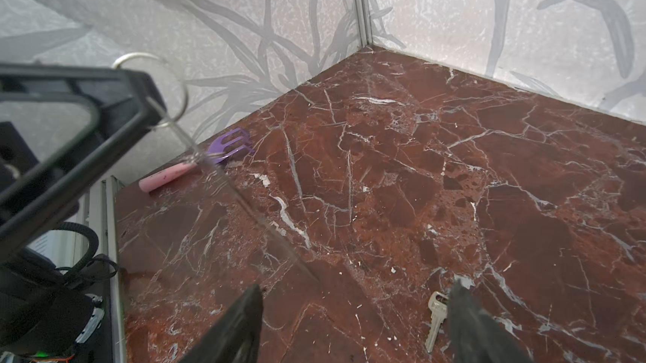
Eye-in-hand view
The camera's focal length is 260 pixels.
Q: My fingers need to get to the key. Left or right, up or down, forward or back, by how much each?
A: Right by 3.6 inches; down by 7.0 inches; forward by 4.1 inches.
